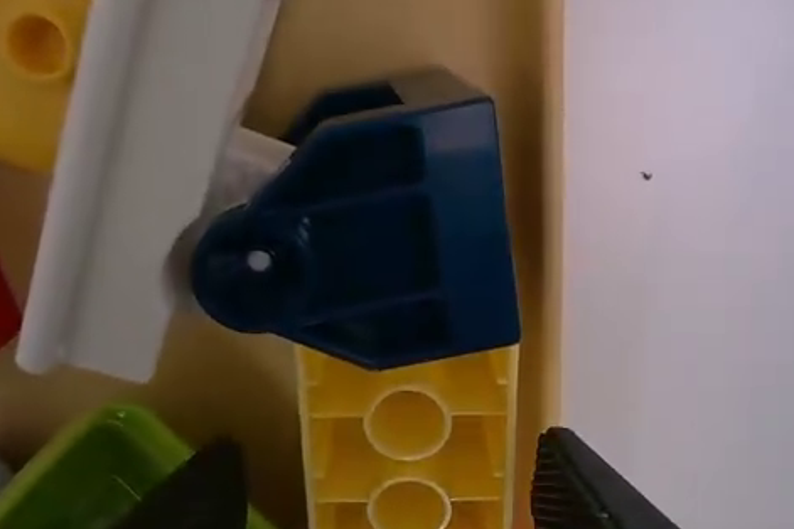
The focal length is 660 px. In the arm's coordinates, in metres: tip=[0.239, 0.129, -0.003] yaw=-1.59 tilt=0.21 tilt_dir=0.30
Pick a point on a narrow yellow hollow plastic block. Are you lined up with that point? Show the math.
Narrow yellow hollow plastic block: at (410, 470)
Going straight down, the gripper lands at: (394, 450)
Offset right in the image ≈ 0.002 m
Offset up in the image ≈ -0.005 m
Image right, in the arm's axes = (cos(yaw), sin(yaw)) = (cos(-1.59), sin(-1.59)) = (-0.019, -1.000)
Image up, in the arm's axes = (-sin(yaw), cos(yaw)) = (1.000, -0.019)
Move = offset right · image right + offset up · image up = 0.002 · (-0.019, -1.000) + (-0.005) · (1.000, -0.019) = (-0.005, -0.002) m
Target = tip + move = (0.239, 0.129) + (-0.005, -0.002) = (0.234, 0.127) m
Distance to move = √((-0.005)² + (-0.002)²) = 0.005 m
Lined up (within 0.02 m)? 0.005 < 0.02, so yes
